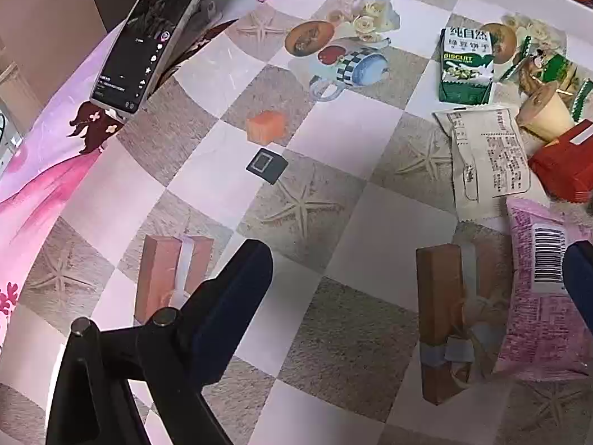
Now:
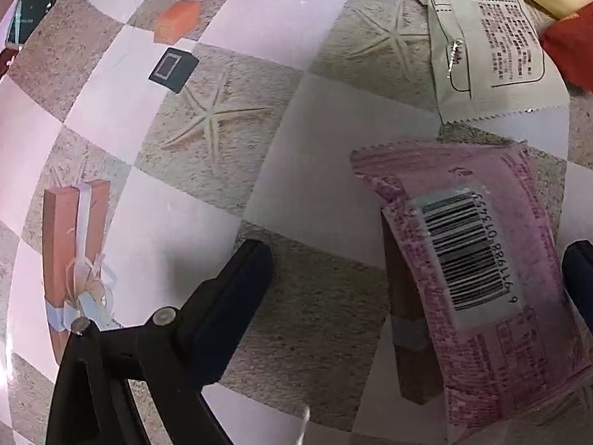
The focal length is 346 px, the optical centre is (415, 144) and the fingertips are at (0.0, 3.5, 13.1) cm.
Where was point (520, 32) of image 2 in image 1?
[514, 158]
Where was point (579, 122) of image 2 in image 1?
[556, 219]
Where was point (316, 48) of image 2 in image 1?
[374, 164]
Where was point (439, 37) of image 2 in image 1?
[458, 162]
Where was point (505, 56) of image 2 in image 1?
[502, 176]
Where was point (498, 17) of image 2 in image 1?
[499, 147]
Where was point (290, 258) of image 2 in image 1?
[354, 302]
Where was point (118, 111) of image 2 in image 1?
[219, 188]
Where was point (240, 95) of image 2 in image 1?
[321, 193]
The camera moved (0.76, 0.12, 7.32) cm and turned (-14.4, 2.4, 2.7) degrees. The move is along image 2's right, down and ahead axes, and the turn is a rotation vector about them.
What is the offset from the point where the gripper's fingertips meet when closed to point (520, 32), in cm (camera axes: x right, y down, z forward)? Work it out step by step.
In image 1: (514, 158)
Lens distortion: too large to triangulate
Depth ≈ 14.7 cm
Right of the camera ≈ 4.8 cm
Down from the camera ≈ -5.1 cm
Offset = (right, down, depth) − fingertips = (4.8, -5.1, 14.7) − (0.0, 3.5, 13.1) = (4.8, -8.6, 1.6) cm
Between the fingers? no
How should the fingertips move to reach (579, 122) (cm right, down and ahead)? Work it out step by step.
In image 1: (556, 219)
Lens distortion: significant, but it mostly cancels in the depth
With the camera's turn undone = (556, 219) rotated by (14.4, -2.4, -2.7) degrees = (538, 124)
Shift in x = 538 − 579 = -41 px
Pixels from centre = 538 − 415 = 123 px
Depth = (focal length × move right − pixels from centre × move ahead) ÷ shift = (346 × 0.76 − 123 × 7.32) ÷ (-41) = (262.96 − 900.36) ÷ (-41) = -637.4 ÷ (-41) = 15.5 cm
Right of the camera ≈ 8.0 cm
Down from the camera ≈ -1.1 cm
Offset = (right, down, depth) − fingertips = (8.0, -1.1, 15.5) − (0.0, 3.5, 13.1) = (8.0, -4.6, 2.4) cm
Between the fingers? no
